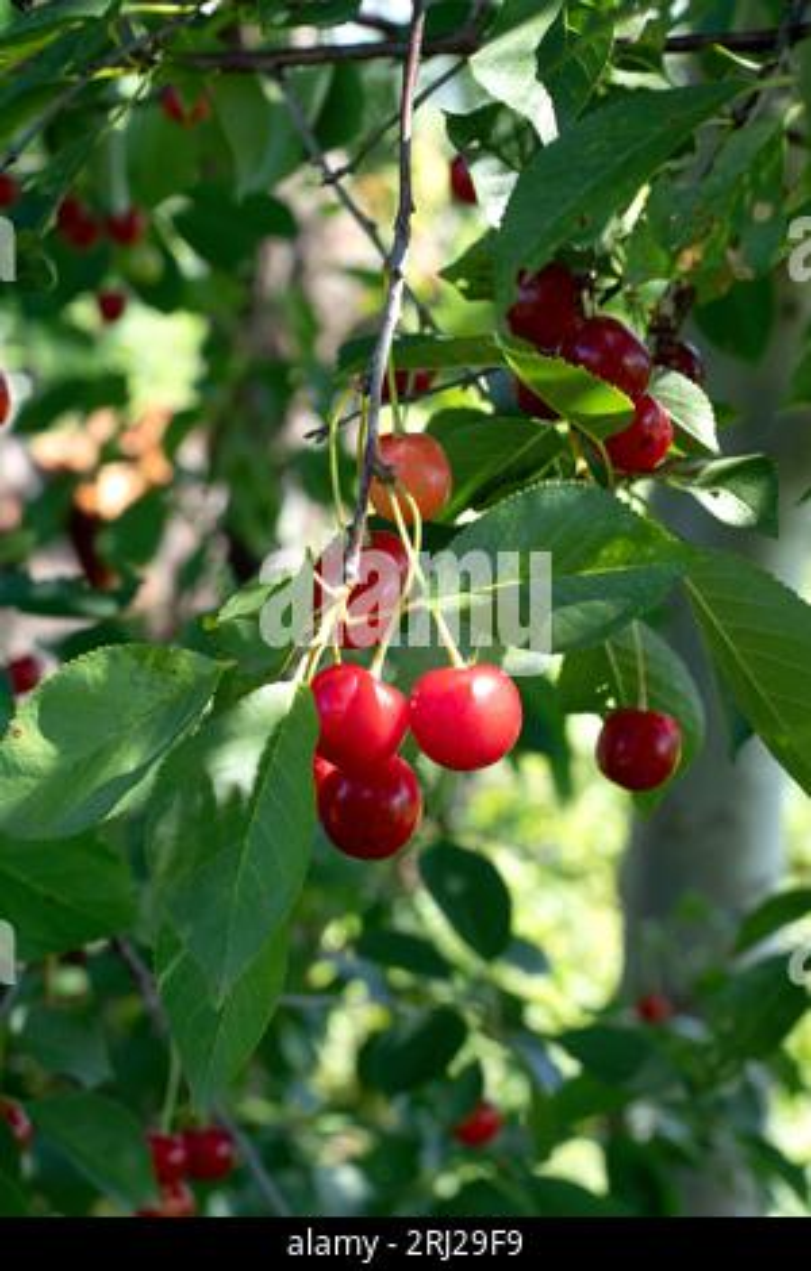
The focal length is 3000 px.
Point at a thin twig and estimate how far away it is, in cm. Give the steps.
Pixel: (217, 1110)
Endpoints: (117, 937), (285, 1215)
Span in pixels = √((285 − 117)² + (1215 − 937)²) = 325 px
True span ≈ 8.7 cm
Distance from the camera = focal length × true span / span in pixels = 3000 × 8.7 / 325 = 80.3 cm
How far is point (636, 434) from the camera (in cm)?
56.6
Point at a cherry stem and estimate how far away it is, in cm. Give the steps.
Pixel: (423, 582)
Endpoints: (393, 493), (458, 669)
Span in pixels = √((458 − 393)² + (669 − 493)²) = 188 px
True span ≈ 3.2 cm
Distance from the camera = focal length × true span / span in pixels = 3000 × 3.2 / 188 = 51.1 cm
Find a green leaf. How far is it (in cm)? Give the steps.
Pixel: (258, 853)
Endpoints: (209, 991), (309, 690)
Span in pixels = √((309 − 209)² + (991 − 690)²) = 317 px
True span ≈ 5.1 cm
Distance from the camera = focal length × true span / span in pixels = 3000 × 5.1 / 317 = 48.3 cm
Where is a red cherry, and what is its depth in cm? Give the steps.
Pixel: (369, 588)
Endpoints: (352, 647), (379, 531)
Span in pixels = √((379 − 352)² + (647 − 531)²) = 119 px
True span ≈ 2.1 cm
Distance from the camera = focal length × true span / span in pixels = 3000 × 2.1 / 119 = 52.9 cm
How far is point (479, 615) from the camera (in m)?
0.519
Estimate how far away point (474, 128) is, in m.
0.643
